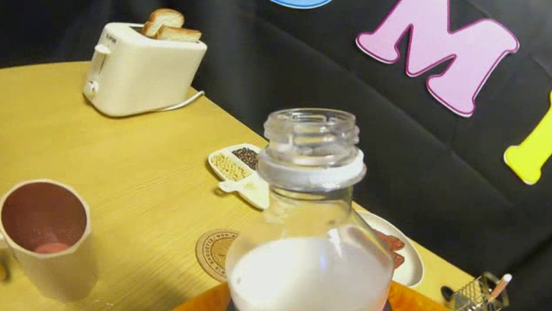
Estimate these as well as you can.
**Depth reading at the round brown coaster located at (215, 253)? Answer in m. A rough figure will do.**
0.32m

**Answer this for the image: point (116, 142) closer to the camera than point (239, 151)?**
yes

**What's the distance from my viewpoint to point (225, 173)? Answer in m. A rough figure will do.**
0.47m

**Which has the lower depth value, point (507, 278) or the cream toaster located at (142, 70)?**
point (507, 278)

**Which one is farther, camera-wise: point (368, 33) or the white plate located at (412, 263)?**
point (368, 33)

